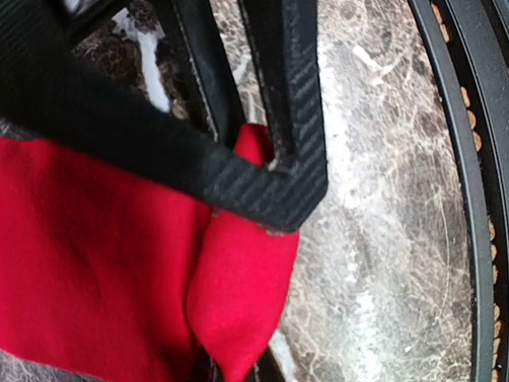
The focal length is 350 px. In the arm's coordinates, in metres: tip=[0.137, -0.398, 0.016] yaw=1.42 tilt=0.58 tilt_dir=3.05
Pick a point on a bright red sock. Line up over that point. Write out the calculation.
Bright red sock: pixel (67, 262)
Spot straight below the gripper: (234, 338)
Offset right in the picture: about -0.053 m
Offset up in the picture: about 0.022 m
Picture right, in the arm's axes = (cos(yaw), sin(yaw)) = (cos(1.42), sin(1.42)) = (0.150, 0.989)
Picture up, in the arm's axes = (-sin(yaw), cos(yaw)) = (-0.989, 0.150)
Move = offset right * picture right + offset up * picture up = -0.053 * (0.150, 0.989) + 0.022 * (-0.989, 0.150) = (-0.030, -0.049) m
Target = tip + move = (0.137, -0.398) + (-0.030, -0.049) = (0.107, -0.447) m
Length of the move = sqrt((-0.030)^2 + (-0.049)^2) = 0.057 m
Lined up to begin with (within 0.02 m)? 0.057 >= 0.02, so no
